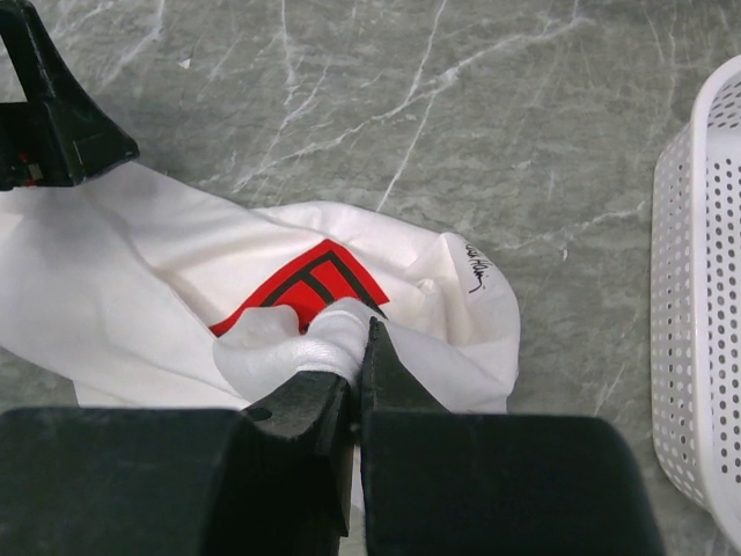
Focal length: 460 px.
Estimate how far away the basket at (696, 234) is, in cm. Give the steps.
Real span ≈ 26.9 cm
Opposite edges: (695, 102), (695, 500)
Span in the image = 500 − 102 = 398 px
Distance = focal length × real span ÷ span in the image = 460 × 26.9 ÷ 398 = 31.1 cm
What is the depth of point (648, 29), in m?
0.421
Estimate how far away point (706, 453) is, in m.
0.264
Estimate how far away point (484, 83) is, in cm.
40.3
